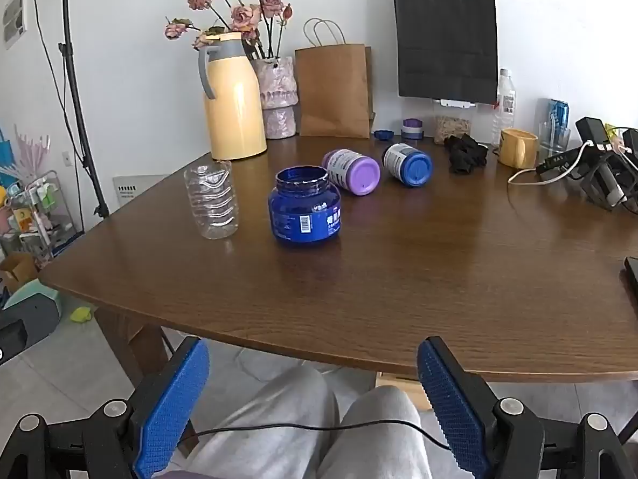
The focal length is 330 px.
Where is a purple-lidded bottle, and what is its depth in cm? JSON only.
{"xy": [352, 171], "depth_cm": 48.8}
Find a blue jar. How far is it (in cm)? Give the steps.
Pixel: (305, 200)
Edge pixels: (268, 205), (340, 203)
Apparent span = sqrt((340 - 268)^2 + (205 - 203)^2) = 72 px
Real span: about 8.4 cm
Depth = focal length * real span / apparent span = 330 * 8.4 / 72 = 38.5 cm
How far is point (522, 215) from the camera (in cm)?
44.0
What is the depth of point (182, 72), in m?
0.959
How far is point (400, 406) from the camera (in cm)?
43.1
